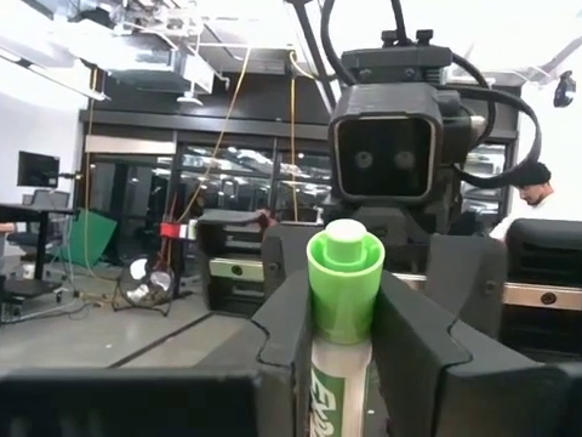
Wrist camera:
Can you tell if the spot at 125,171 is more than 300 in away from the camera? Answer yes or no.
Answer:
No
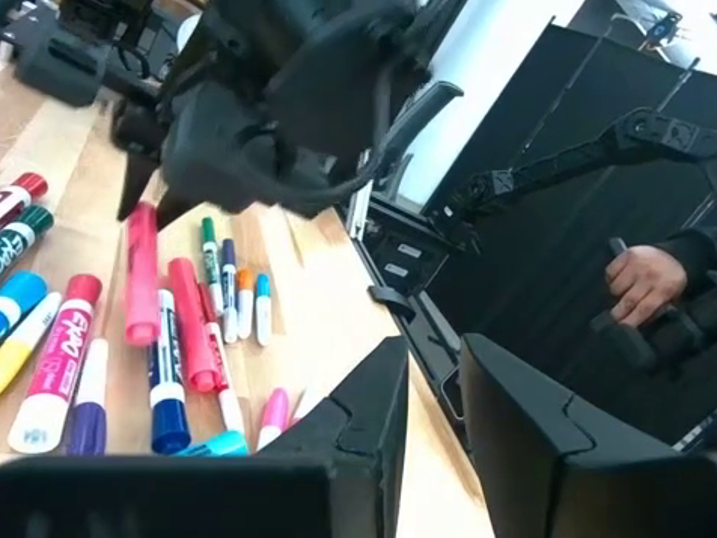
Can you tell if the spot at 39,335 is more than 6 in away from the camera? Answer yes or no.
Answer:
Yes
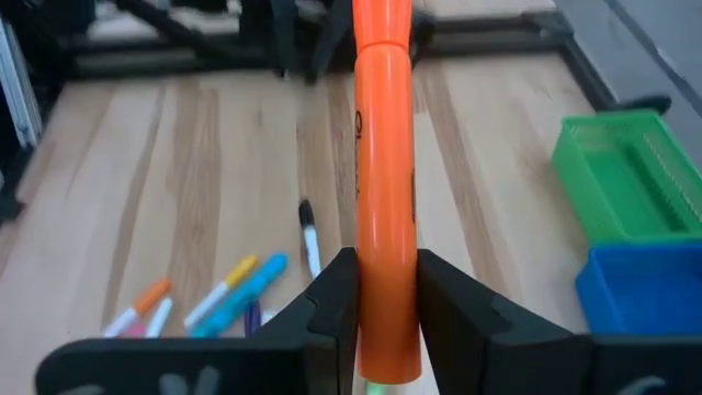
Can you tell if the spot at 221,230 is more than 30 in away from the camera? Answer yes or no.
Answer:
No
